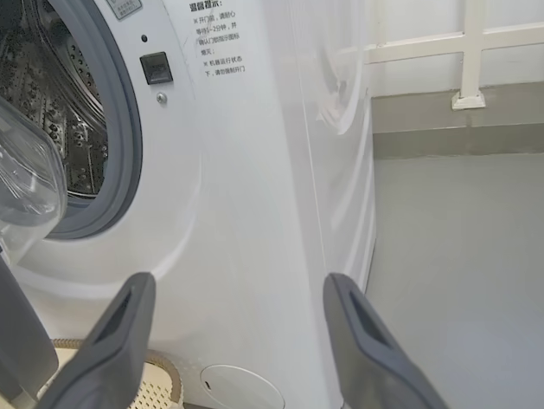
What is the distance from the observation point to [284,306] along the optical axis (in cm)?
39.3

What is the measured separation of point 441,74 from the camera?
1111 millimetres

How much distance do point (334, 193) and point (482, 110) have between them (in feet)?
2.589

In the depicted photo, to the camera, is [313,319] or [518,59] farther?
[518,59]

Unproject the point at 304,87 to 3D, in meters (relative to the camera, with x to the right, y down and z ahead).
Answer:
(0.026, -0.092, 0.342)

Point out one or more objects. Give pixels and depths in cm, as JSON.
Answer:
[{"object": "machine", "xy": [261, 209], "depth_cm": 34.3}, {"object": "white railing", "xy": [471, 36], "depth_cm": 99.2}]

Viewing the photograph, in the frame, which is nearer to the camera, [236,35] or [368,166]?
[236,35]

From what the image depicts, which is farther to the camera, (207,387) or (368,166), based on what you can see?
(368,166)

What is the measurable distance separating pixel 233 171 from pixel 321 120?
0.345ft

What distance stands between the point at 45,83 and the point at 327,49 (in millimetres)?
496

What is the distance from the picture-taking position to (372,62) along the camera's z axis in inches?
42.28

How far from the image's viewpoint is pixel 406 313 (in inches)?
25.79

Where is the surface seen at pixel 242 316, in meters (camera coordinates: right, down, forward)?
(-0.029, 0.111, 0.414)

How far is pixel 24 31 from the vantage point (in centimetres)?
62.3

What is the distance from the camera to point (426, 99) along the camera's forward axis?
1.146 metres

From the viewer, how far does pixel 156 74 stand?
1.061ft

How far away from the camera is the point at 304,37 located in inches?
13.30

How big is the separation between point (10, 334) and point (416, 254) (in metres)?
0.690
